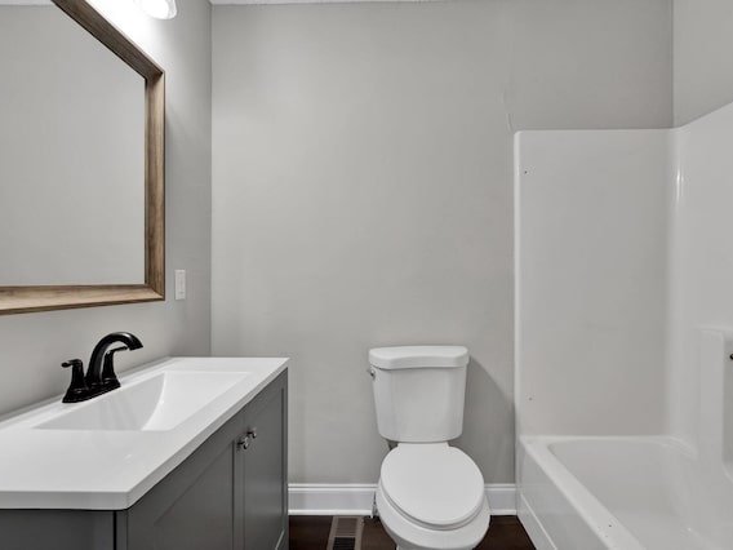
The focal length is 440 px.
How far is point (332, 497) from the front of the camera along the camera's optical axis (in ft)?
6.61

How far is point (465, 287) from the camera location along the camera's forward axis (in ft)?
6.53

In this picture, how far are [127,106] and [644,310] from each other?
2.16 meters

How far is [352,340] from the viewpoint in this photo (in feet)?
6.64

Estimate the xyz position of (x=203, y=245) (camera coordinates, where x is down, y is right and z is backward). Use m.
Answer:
(-0.13, -0.72, -1.97)

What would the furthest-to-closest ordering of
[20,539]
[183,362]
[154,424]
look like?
[183,362]
[154,424]
[20,539]

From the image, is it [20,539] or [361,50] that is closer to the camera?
[20,539]

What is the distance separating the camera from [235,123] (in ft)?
6.70

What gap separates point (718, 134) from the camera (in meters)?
1.62

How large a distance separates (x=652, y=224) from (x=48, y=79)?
2.20m

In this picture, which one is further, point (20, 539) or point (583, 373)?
point (583, 373)

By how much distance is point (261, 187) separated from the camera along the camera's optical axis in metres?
2.03

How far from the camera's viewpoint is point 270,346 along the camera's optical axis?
205cm

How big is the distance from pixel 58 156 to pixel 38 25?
301 millimetres

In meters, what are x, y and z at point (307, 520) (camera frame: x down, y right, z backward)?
(1.09, -0.26, -1.96)

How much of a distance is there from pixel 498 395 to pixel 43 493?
1.74 m

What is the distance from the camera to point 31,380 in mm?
1069

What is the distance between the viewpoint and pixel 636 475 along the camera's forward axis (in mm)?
1782

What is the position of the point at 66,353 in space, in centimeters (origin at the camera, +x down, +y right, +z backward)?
(20, -78, -117)

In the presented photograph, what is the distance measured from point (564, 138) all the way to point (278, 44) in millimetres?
1357

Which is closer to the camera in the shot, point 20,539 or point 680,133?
point 20,539

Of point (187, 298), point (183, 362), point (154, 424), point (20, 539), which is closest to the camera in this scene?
point (20, 539)

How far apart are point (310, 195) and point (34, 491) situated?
5.08ft
